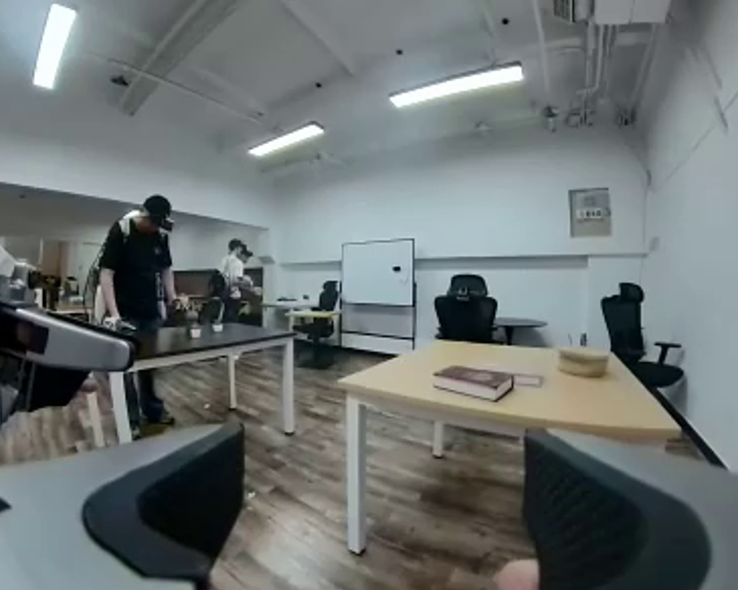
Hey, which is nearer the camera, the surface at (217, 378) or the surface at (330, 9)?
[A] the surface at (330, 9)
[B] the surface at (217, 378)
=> [A] the surface at (330, 9)
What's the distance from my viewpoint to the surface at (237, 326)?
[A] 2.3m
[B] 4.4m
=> [A] 2.3m
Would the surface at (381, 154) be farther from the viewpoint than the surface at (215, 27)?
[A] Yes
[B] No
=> [A] Yes
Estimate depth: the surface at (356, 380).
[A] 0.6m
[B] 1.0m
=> [B] 1.0m
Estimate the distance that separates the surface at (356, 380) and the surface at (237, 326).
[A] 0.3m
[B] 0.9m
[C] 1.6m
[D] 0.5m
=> [C] 1.6m
